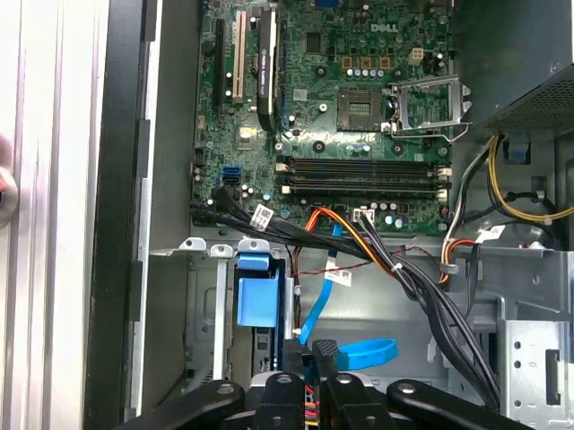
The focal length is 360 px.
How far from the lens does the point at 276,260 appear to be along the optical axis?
0.205 m

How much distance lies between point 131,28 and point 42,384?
356 mm

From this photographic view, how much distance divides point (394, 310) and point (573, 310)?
17.4 centimetres

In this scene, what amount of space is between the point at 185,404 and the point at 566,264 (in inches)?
8.01

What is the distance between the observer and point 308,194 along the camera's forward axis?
1.096 ft

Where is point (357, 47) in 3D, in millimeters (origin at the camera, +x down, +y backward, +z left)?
(-168, -347, -71)

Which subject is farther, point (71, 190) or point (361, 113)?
point (71, 190)

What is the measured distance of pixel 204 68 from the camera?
1.143ft

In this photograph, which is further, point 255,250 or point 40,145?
point 40,145

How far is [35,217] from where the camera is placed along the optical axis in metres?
0.365

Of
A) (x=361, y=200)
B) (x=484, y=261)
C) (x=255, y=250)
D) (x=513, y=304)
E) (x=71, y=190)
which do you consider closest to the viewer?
(x=255, y=250)

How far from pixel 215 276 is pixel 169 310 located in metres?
0.067

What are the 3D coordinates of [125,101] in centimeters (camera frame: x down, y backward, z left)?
(-6.2, -18.7, 8.4)

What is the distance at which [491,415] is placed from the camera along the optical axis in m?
0.096

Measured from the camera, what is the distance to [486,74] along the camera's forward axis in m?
0.289

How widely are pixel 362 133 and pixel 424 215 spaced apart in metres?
0.097

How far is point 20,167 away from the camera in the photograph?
1.210 feet

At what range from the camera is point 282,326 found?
8.10 inches

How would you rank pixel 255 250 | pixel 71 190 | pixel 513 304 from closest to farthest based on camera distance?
pixel 255 250 → pixel 513 304 → pixel 71 190

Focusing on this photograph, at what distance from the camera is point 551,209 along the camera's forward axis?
33.7 centimetres

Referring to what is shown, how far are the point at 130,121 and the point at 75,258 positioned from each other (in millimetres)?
238

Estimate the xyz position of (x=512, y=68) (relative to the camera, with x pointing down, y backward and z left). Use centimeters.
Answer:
(-10.9, -25.4, -16.5)

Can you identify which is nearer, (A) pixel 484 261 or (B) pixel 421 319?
(A) pixel 484 261
